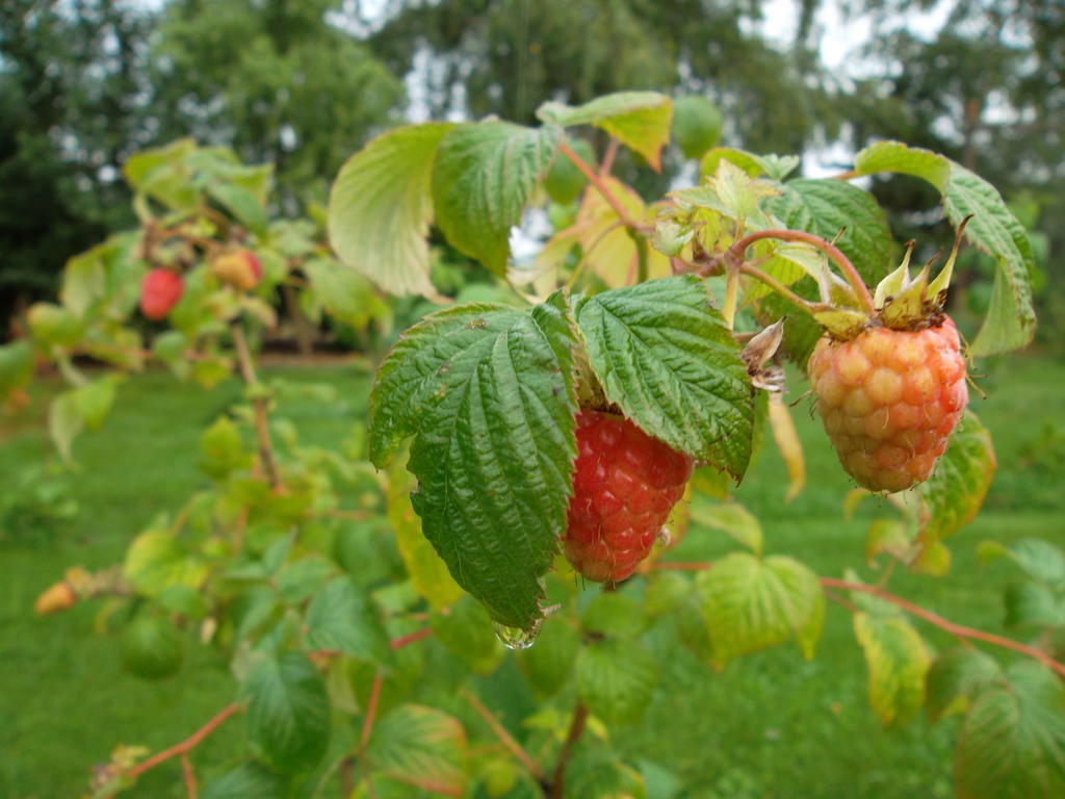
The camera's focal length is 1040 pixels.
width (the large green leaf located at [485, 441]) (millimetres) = 26
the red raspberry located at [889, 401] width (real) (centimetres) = 2.1
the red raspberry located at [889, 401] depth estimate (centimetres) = 13.5
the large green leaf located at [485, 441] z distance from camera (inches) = 5.4
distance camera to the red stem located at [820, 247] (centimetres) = 14.5
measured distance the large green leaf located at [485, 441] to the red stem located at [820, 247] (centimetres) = 5.4
